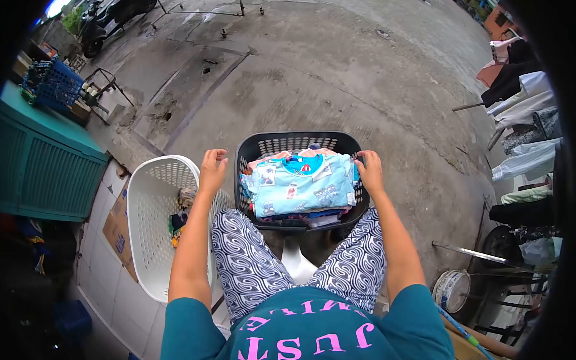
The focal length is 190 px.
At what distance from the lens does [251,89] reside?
3.736 ft

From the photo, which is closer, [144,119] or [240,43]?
[144,119]

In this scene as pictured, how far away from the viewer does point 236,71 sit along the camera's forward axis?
46.27 inches

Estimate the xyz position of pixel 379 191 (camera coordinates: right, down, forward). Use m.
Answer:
(0.221, 0.026, 0.422)

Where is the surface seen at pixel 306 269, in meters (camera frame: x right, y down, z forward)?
(0.057, 0.261, 0.513)

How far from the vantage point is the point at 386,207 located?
0.39m

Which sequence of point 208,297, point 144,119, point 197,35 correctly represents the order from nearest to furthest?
point 208,297 → point 144,119 → point 197,35

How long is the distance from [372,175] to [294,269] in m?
0.35

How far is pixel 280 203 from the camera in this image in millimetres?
543

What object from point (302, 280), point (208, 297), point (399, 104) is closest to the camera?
point (208, 297)

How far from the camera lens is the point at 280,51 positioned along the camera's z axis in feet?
4.13

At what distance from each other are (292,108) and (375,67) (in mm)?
849

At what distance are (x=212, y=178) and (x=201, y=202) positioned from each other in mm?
65

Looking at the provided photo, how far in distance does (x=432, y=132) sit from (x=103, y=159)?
8.085ft

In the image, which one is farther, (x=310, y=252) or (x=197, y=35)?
(x=197, y=35)

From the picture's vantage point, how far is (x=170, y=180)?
2.091 feet

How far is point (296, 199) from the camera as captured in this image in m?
0.54

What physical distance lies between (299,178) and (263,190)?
0.11 metres

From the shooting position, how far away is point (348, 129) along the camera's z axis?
3.548ft

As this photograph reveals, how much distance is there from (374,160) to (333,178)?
0.15m

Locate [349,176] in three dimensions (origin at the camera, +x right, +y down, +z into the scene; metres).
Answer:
(0.203, -0.011, 0.606)

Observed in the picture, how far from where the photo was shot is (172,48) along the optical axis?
1280 mm

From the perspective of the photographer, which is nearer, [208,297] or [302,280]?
[208,297]
